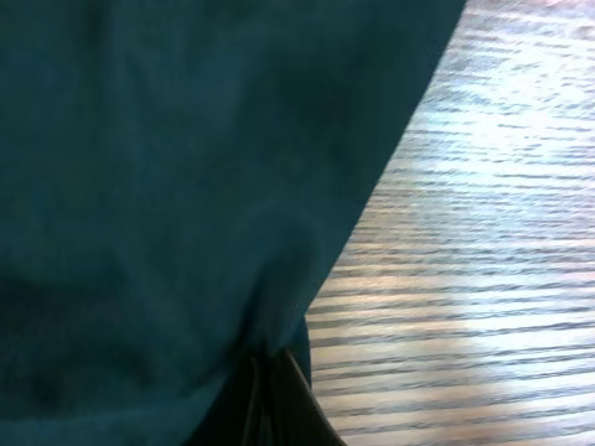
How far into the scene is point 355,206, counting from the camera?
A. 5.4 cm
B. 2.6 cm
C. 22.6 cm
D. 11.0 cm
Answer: D
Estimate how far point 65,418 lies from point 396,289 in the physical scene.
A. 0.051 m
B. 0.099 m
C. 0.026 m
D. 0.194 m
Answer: B
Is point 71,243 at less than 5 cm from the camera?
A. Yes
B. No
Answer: B
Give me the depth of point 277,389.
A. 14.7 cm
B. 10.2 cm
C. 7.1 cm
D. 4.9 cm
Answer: C
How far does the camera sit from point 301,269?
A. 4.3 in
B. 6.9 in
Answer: A
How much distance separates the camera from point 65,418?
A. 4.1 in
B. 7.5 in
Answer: A
